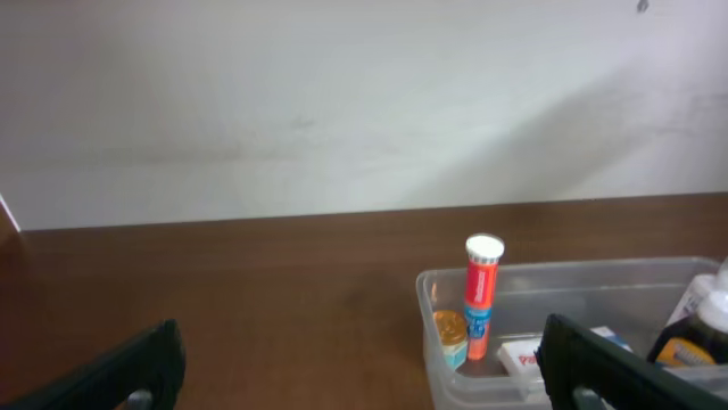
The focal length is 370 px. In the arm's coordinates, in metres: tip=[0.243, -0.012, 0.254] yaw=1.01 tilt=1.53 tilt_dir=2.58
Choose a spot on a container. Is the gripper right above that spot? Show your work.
Container: at (620, 295)
Where the gripper would land: below the image
Offset right in the image ≈ 0.273 m
Offset up in the image ≈ 0.233 m
Image right, in the arm's axes = (cos(yaw), sin(yaw)) = (cos(1.01), sin(1.01)) = (0.532, 0.847)
Image up, in the arm's axes = (-sin(yaw), cos(yaw)) = (-0.847, 0.532)
Move = offset right * image right + offset up * image up = 0.273 * (0.532, 0.847) + 0.233 * (-0.847, 0.532) = (-0.052, 0.355) m
Goal = tip + move = (0.243, -0.012) + (-0.052, 0.355) = (0.191, 0.343) m
Length of the move = sqrt((-0.052)^2 + 0.355^2) = 0.359 m
Lined up (within 0.02 m)? 0.359 >= 0.02, so no
